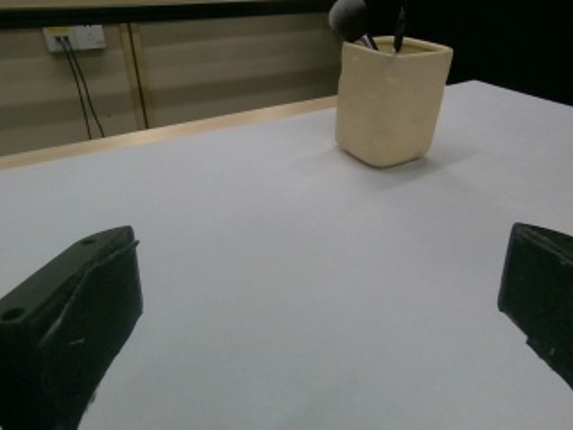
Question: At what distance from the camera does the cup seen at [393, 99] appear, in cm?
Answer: 34.3 centimeters, roughly.

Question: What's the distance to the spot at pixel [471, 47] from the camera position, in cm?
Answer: Depth: 113.4 centimeters.

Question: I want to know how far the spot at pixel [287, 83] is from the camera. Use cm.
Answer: 178.5 centimeters or so.

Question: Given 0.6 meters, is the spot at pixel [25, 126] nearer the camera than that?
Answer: No.

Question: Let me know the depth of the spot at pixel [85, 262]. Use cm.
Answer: I'd estimate 7.1 centimeters.

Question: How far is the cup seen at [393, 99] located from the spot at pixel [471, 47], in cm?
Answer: About 98.8 centimeters.

